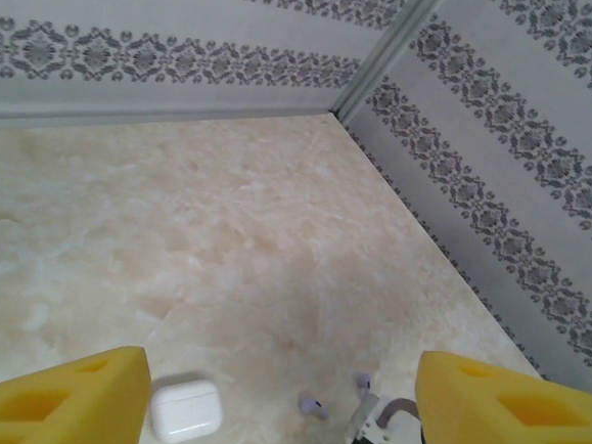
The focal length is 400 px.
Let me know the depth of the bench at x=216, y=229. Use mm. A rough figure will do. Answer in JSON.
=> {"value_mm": 483}
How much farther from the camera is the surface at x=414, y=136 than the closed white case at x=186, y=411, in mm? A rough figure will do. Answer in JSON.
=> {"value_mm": 446}
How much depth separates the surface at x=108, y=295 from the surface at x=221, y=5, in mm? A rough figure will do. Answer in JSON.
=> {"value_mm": 127}
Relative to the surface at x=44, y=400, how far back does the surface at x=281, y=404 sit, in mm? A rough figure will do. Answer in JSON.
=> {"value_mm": 327}
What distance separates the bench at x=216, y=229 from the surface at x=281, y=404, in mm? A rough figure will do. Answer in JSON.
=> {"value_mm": 209}
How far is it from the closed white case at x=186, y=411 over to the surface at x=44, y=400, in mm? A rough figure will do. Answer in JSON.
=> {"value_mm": 294}
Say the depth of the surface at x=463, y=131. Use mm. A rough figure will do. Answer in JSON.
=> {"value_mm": 711}
